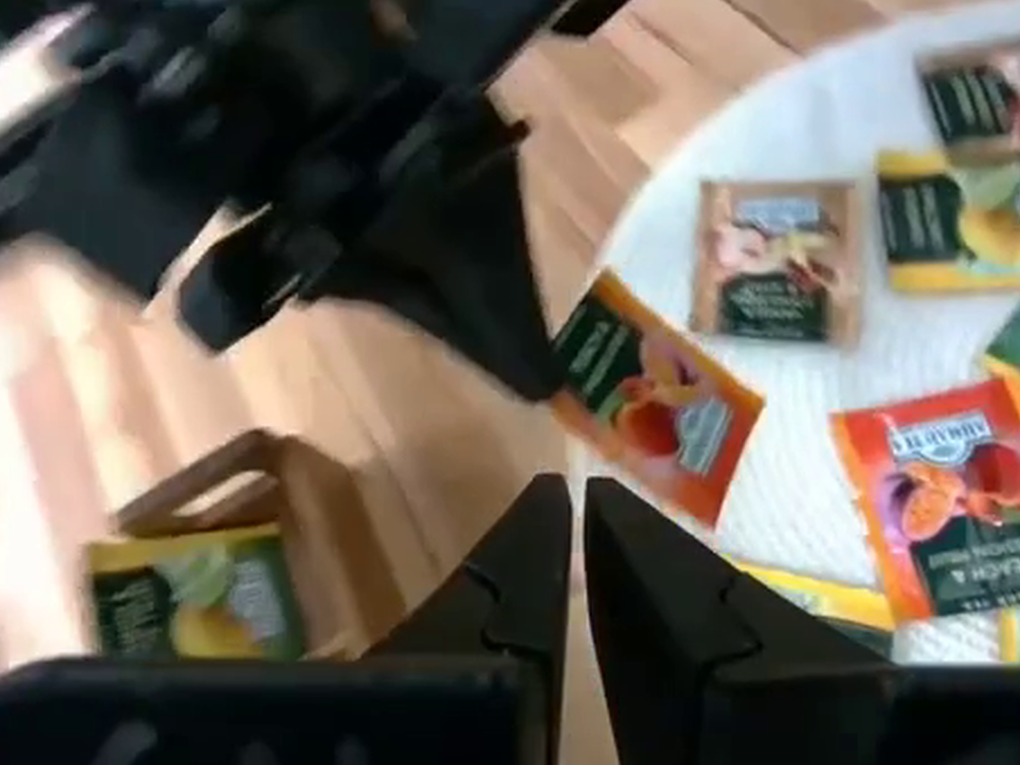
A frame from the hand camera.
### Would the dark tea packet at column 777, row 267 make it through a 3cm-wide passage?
no

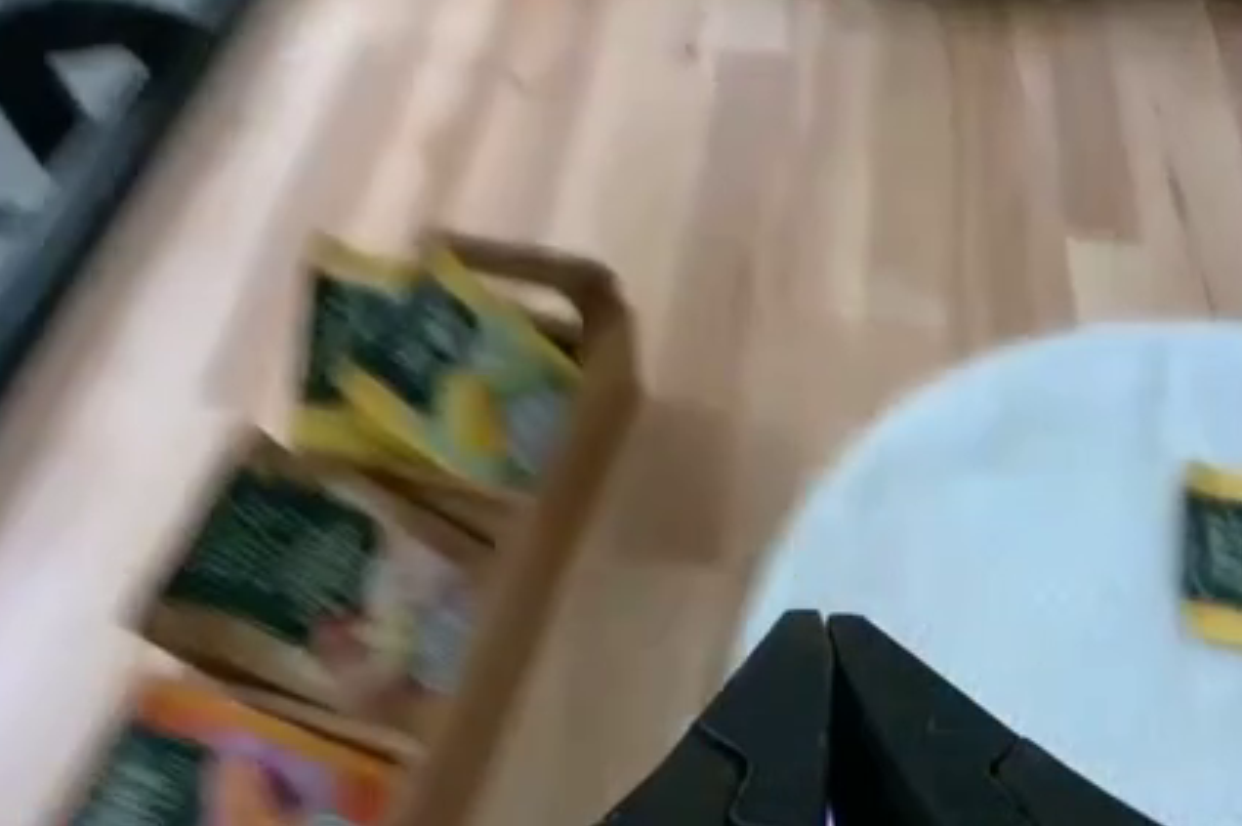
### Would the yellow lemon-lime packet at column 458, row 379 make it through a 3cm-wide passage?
no

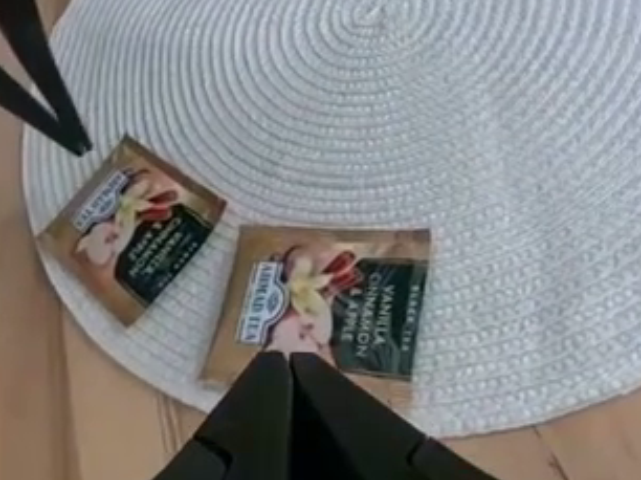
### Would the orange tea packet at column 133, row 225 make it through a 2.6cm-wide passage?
no

